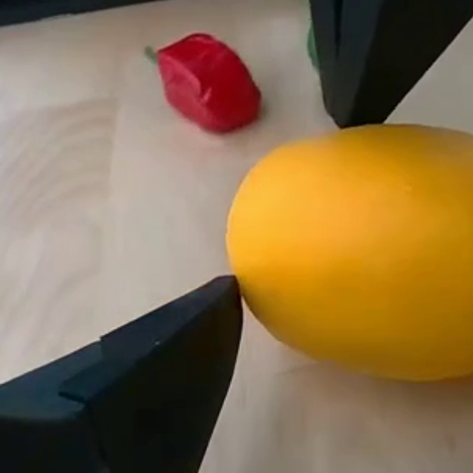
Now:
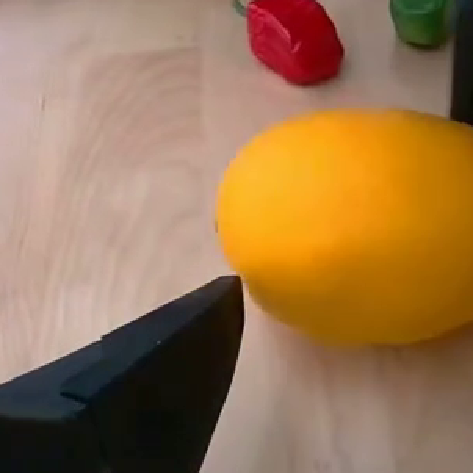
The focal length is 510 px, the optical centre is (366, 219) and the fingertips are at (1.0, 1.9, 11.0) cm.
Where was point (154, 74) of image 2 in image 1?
[64, 127]
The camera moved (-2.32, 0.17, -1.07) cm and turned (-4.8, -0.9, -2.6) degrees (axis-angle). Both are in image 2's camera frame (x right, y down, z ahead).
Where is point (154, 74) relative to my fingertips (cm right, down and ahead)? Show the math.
Same point in image 1: (64, 127)
Lens distortion: small
Without the rotation = (64, 127) rotated by (4.8, 0.9, 2.6) degrees = (74, 69)
Parallax in x = 74 - 154 = -80 px
Pixels from centre = 74 - 366 = -292 px
Depth = (focal length · move right - pixels from centre · move ahead) / parallax = (510 · (-2.32) - (-292) · (-1.07)) / (-80) = (-1183.2 - 312.44) / (-80) = -1495.64 / (-80) = 18.7 cm
Right of the camera = (x - centre x) · depth / focal length = (154 - 366) · 18.7 / 510 = -7.8 cm
Down from the camera = (y - centre y) · depth / focal length = (74 - 219) · 18.7 / 510 = -5.3 cm
From the fingertips = (right, down, depth) - fingertips = (-7.8, -5.3, 18.7) - (1.0, 1.9, 11.0) = (-8.8, -7.2, 7.7) cm
Between the fingers? no
